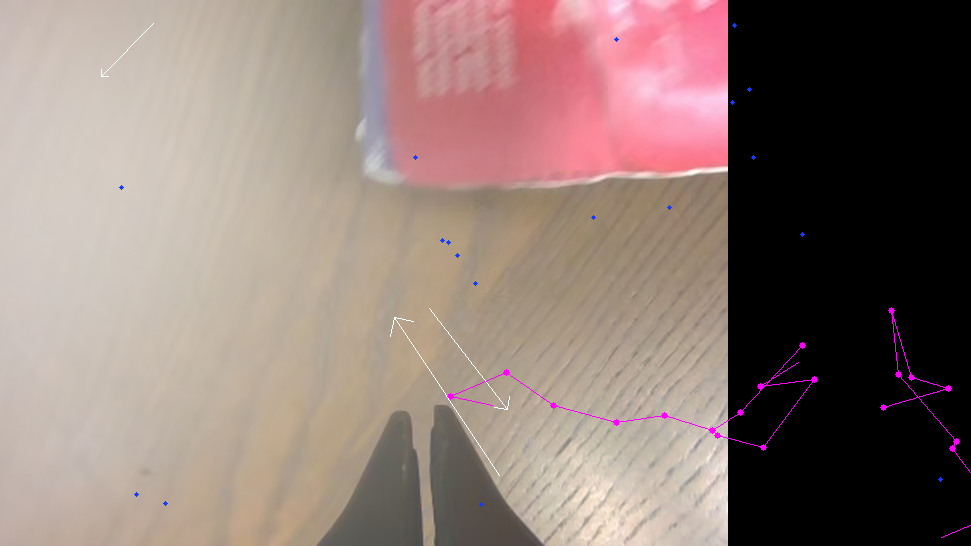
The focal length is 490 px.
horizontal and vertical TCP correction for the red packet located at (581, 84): right 0.04 m / up 0.06 m
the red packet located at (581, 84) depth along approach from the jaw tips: 0.04 m
